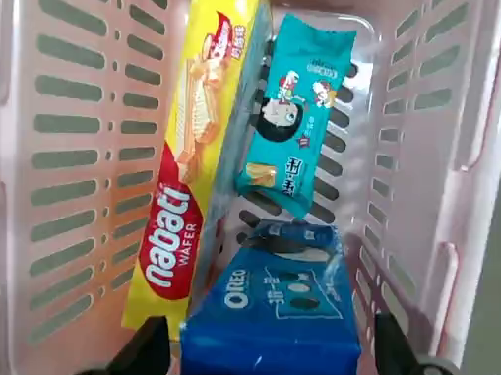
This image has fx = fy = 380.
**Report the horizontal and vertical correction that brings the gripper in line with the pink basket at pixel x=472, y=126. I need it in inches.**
2.8 inches right, 3.1 inches up.

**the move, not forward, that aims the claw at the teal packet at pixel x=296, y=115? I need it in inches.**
0.3 inches right, 3.5 inches up.

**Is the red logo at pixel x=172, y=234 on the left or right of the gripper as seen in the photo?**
Left.

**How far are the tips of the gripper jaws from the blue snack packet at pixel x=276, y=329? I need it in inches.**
About 1.2 inches.

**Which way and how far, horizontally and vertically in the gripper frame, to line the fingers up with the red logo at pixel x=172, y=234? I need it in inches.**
2.2 inches left, 1.0 inches up.

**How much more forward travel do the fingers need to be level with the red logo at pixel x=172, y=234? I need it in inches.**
About 1.8 inches.

